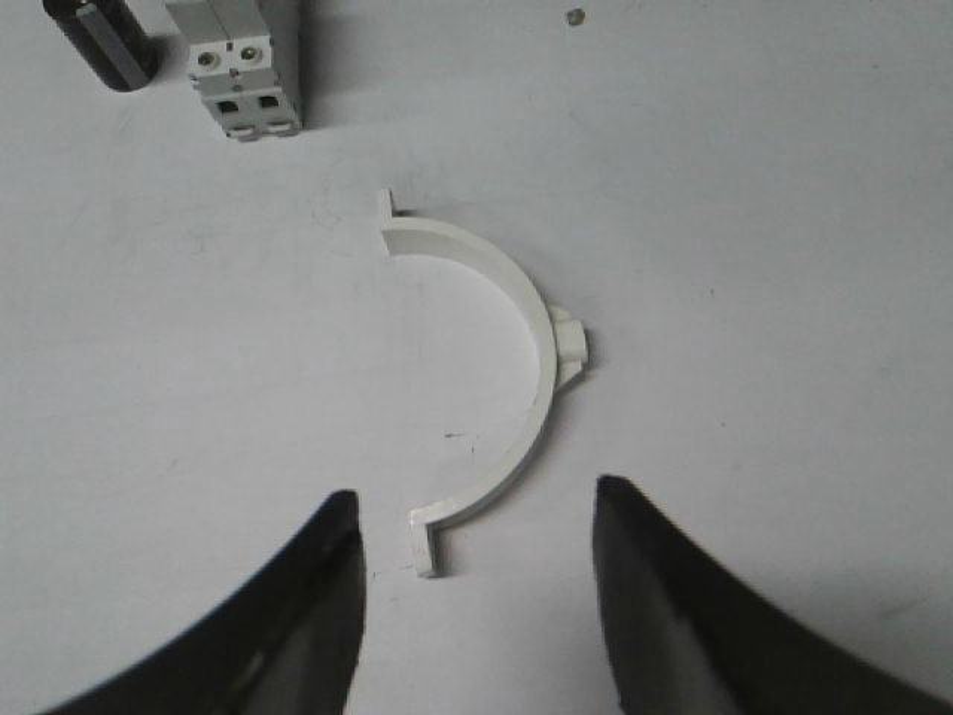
The horizontal and vertical correction to target the black cylinder is 16.3 centimetres to the left and 8.4 centimetres up.
The black cylinder lies ahead of the gripper tips, along the gripper axis, by 24.2 centimetres.
